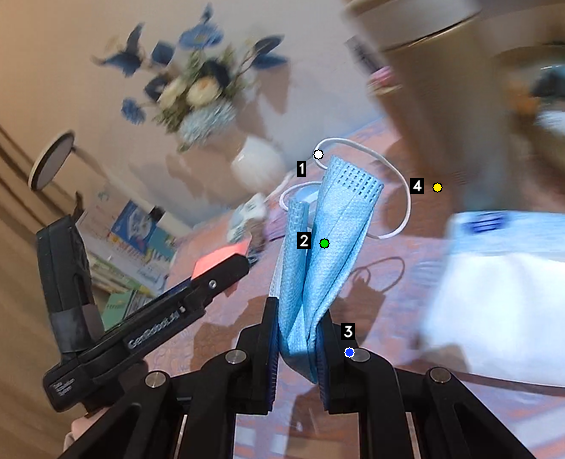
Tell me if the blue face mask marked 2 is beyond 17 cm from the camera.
no
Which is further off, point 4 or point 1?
point 1
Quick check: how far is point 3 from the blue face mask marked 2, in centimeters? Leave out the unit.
4.6
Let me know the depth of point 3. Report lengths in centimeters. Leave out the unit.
7.6
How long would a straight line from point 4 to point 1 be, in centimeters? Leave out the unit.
29.8
